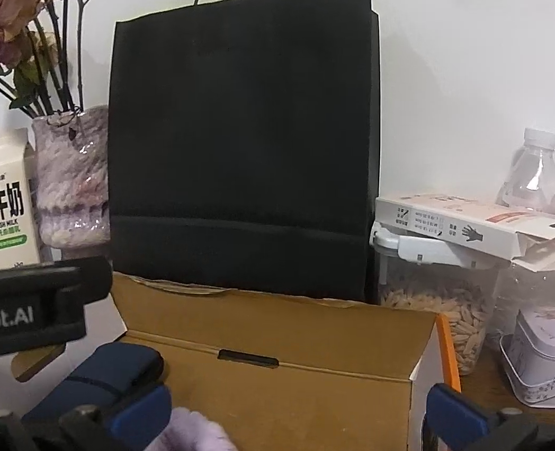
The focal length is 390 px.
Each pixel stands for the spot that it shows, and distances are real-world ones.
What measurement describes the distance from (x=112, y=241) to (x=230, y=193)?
14.6 cm

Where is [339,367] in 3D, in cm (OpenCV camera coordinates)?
(5.3, 12.0, 31.8)

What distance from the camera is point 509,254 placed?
0.758ft

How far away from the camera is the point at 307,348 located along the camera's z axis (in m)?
0.323

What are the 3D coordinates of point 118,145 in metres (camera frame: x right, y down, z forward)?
(-0.154, -0.082, 0.357)

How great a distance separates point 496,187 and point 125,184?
368mm

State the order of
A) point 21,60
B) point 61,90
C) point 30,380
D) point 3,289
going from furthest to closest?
point 61,90, point 21,60, point 30,380, point 3,289

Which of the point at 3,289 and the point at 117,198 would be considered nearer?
the point at 3,289

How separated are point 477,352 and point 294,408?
171 mm

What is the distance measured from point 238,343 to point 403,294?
15.3cm

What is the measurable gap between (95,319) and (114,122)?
0.193 m

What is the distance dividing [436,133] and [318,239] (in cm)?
17.5

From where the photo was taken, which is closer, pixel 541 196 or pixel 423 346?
pixel 423 346

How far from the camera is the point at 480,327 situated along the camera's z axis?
0.293m

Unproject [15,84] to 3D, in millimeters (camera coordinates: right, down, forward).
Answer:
(-310, -182, 372)

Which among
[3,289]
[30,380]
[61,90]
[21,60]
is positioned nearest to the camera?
[3,289]

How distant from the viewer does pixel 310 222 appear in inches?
12.03

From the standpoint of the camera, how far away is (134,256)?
1.223 feet

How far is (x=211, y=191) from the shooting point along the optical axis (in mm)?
333

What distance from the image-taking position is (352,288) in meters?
0.305

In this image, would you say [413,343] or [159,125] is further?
[159,125]

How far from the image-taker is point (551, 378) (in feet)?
0.800

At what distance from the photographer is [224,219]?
0.334 m
